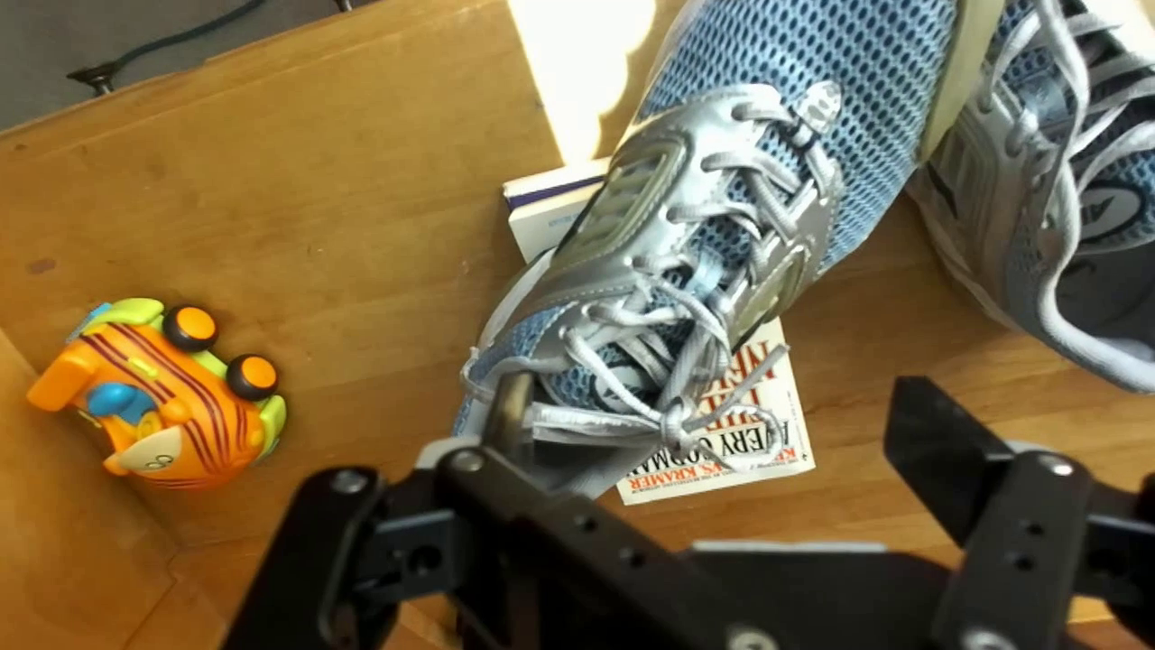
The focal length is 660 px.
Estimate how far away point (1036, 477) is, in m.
0.110
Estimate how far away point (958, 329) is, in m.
0.354
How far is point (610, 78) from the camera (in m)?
0.309
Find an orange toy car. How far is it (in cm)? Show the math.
Location: (172, 397)
Edges: (108, 471), (217, 335)
Span in pixels = √((217 − 108)² + (471 − 335)²) = 174 px
Actual span ≈ 9.4 cm
Distance = focal length × actual span / span in pixels = 660 × 9.4 / 174 = 35.7 cm
